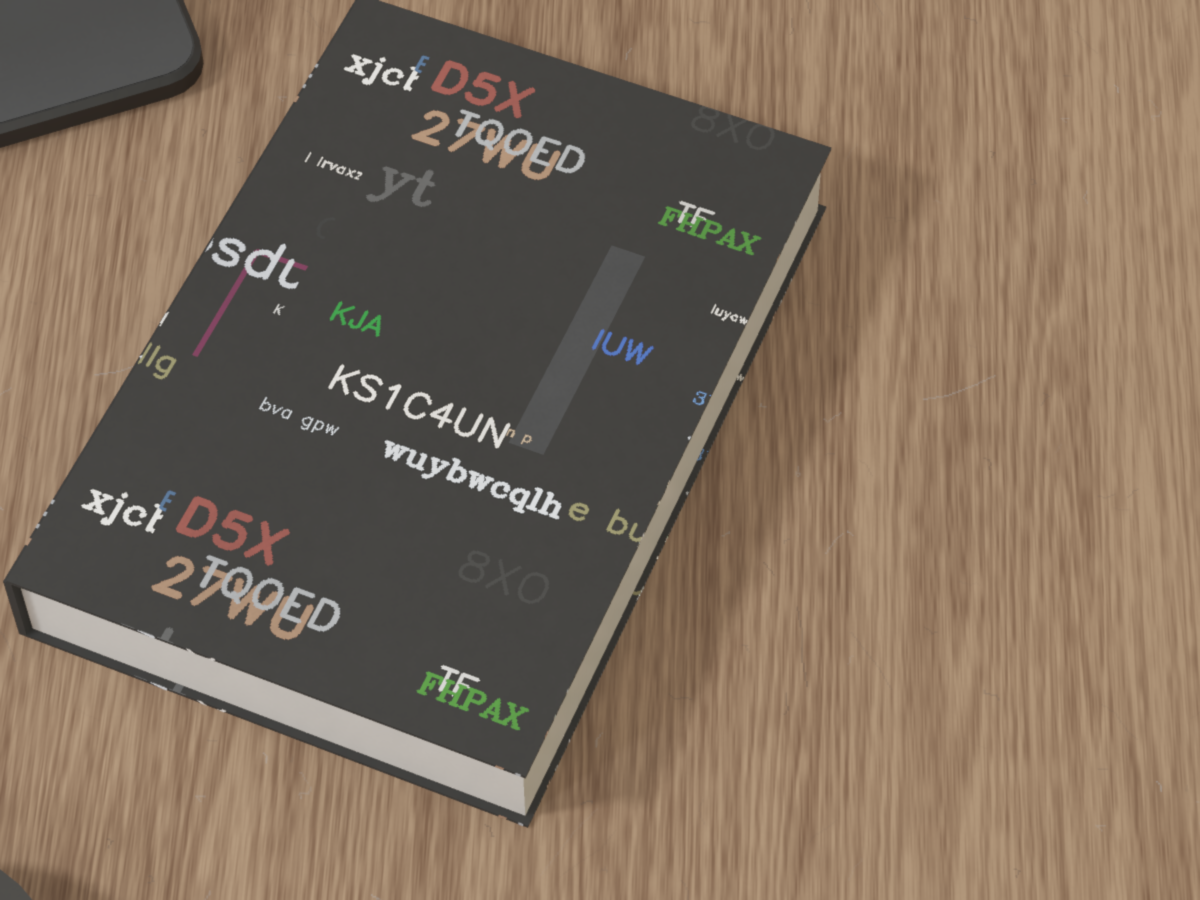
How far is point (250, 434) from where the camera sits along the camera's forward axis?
0.709 metres

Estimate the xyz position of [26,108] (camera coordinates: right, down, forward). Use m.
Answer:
(-0.137, -0.081, 0.778)

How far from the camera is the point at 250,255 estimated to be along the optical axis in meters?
0.735

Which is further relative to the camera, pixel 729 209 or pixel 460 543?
pixel 729 209

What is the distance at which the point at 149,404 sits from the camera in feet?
2.341

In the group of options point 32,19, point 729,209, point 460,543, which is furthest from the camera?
point 32,19

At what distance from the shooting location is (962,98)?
789 mm

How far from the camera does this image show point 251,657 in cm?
67.9

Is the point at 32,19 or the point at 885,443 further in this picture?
the point at 32,19

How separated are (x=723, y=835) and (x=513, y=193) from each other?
15.9 cm

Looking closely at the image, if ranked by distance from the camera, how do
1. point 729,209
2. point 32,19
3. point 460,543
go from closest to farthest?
point 460,543 → point 729,209 → point 32,19

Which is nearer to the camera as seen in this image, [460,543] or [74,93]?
[460,543]

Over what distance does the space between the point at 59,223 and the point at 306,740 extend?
0.500 feet

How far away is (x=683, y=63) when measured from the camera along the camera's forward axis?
31.32 inches

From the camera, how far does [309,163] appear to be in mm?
750

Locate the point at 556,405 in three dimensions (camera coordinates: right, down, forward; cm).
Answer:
(-0.9, -1.0, 71.3)

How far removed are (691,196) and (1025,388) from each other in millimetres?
88

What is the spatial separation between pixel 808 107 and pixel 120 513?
0.661ft

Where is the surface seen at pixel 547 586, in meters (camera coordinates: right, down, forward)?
(-0.011, 0.029, 0.688)

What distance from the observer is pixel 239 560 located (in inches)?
27.23

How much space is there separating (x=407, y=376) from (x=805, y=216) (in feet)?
0.347

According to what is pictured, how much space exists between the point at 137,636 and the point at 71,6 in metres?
0.184

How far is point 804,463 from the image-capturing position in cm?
73.2
